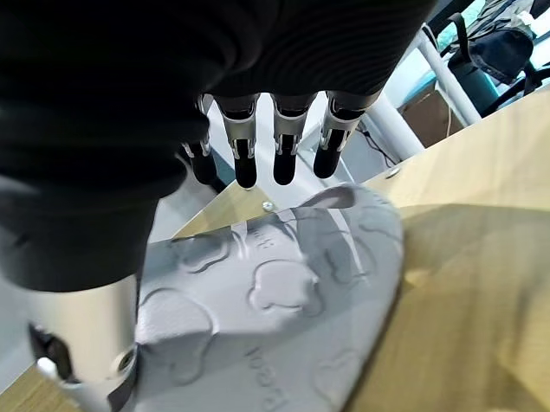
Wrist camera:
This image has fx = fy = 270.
| distance camera to pixel [313, 343] | 0.093 m |
| more distant: pixel [408, 359] or pixel [436, 214] | Pixel [436, 214] |
| straight-line distance pixel [279, 107] to pixel [436, 214] | 0.089 m |
